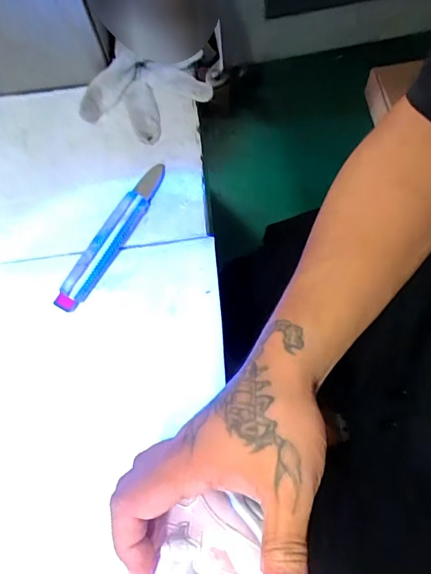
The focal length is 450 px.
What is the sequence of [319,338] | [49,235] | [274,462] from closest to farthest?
1. [274,462]
2. [319,338]
3. [49,235]

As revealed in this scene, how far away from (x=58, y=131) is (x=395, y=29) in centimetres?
111.9

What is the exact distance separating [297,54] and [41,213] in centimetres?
104.1

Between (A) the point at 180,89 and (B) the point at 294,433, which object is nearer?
(B) the point at 294,433

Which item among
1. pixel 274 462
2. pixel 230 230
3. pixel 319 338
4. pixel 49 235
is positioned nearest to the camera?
pixel 274 462

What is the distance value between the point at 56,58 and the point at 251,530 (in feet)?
1.461

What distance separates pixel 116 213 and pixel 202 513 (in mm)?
268

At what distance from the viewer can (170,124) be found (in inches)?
18.02

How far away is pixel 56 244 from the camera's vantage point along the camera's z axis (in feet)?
1.430

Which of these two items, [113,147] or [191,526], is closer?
[191,526]

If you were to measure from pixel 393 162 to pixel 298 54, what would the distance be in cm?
109.0

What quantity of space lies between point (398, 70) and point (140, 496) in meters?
1.252

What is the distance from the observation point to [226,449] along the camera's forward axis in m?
0.253

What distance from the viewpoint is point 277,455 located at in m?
0.244

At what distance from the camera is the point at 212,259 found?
413 mm

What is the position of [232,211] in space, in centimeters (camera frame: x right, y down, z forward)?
(4.4, -19.8, 118.4)

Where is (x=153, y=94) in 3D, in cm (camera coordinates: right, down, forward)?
(-6.2, -19.1, 44.8)

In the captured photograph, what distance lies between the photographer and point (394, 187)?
0.971ft

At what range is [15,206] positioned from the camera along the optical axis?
443 millimetres

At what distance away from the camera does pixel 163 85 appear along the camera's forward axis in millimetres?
452

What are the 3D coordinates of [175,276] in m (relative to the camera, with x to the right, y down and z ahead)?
(-0.038, -0.010, 0.422)

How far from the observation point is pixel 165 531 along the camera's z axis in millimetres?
283

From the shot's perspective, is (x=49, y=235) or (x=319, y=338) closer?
(x=319, y=338)
